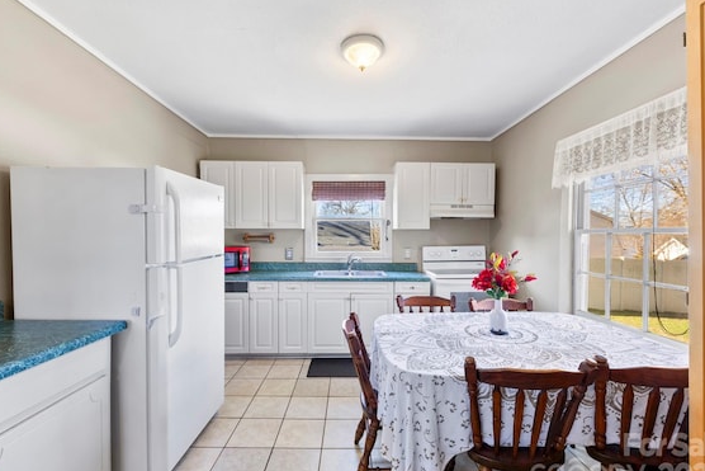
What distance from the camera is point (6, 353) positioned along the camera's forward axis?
1.19 metres

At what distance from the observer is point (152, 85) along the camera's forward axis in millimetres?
2644

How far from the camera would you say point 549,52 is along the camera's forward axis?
215 centimetres

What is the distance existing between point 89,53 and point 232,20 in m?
1.06

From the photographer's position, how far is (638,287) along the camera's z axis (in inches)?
83.3

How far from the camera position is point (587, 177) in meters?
2.35

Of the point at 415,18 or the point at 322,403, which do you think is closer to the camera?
the point at 415,18

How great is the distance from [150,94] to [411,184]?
2.65 meters

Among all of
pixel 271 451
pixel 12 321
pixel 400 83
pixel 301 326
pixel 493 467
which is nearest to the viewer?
pixel 493 467

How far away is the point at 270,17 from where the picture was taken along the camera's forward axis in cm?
180

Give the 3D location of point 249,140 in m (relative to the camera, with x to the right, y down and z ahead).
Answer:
(-1.24, -1.13, 3.99)

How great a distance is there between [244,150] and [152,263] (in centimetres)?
263

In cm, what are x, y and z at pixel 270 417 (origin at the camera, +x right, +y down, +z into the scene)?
(-60, 133, 244)

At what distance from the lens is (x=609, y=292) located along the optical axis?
234cm

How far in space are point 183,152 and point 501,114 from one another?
320 centimetres

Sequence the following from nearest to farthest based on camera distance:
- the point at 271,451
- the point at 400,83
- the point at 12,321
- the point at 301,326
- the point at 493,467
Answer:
the point at 493,467 → the point at 12,321 → the point at 271,451 → the point at 400,83 → the point at 301,326

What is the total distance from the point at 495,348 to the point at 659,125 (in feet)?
4.87

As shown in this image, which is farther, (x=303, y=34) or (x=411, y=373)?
(x=303, y=34)

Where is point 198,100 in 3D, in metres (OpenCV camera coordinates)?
(-1.37, -1.19, 2.95)

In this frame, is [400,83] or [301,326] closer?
[400,83]

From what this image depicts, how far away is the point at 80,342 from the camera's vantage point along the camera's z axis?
138 cm

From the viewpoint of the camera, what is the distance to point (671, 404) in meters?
1.25

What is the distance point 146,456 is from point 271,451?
0.70 m
